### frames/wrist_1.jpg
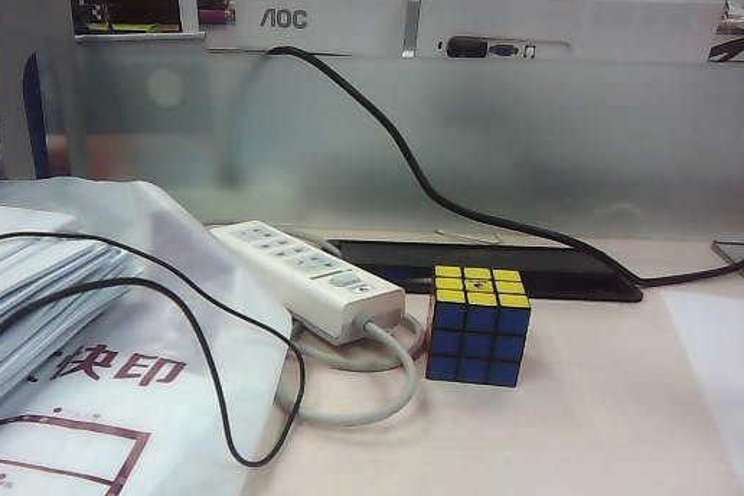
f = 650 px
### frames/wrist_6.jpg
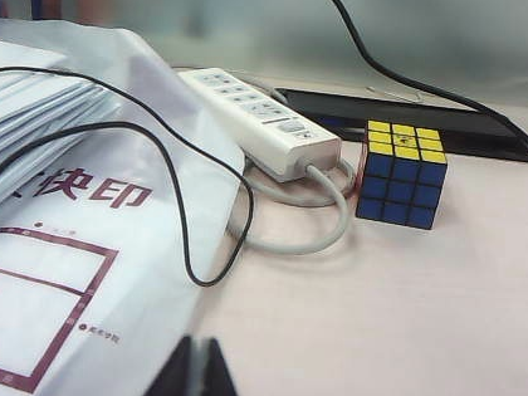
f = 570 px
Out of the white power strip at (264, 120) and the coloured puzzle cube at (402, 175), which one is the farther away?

the white power strip

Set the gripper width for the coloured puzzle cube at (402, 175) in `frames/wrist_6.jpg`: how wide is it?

5.8 cm

